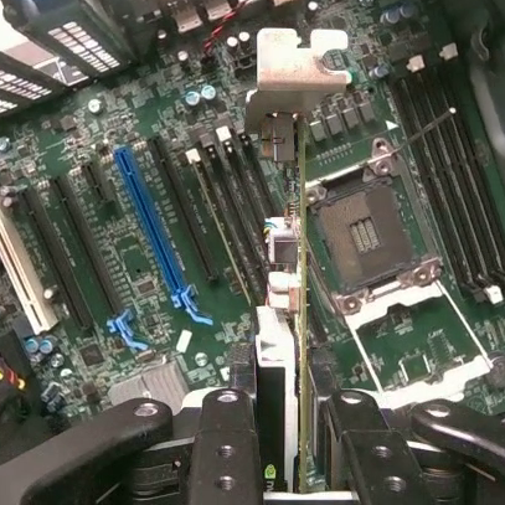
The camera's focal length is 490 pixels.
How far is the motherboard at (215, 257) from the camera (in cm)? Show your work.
Actual size ≈ 30.7 cm
Edge pixels: (18, 335), (489, 149)
Apparent size = √((489 - 18)² + (335 - 149)²) = 506 px
Depth = focal length · actual size / apparent size = 490 · 30.7 / 506 = 29.7 cm
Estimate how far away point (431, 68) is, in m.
0.289
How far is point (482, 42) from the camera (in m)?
0.266
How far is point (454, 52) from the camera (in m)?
0.271
